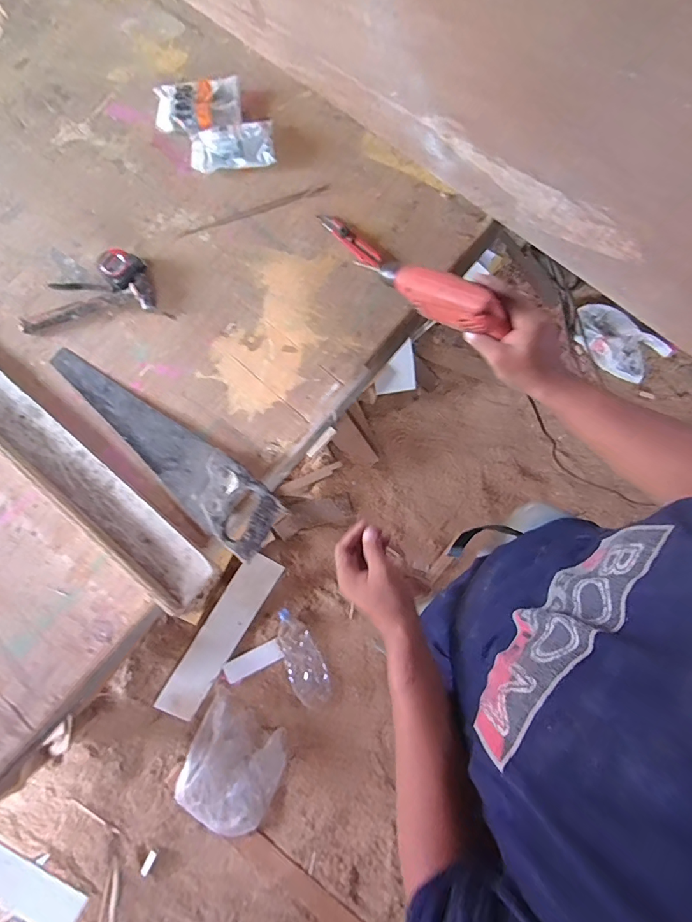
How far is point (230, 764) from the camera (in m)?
1.302
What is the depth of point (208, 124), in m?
0.847
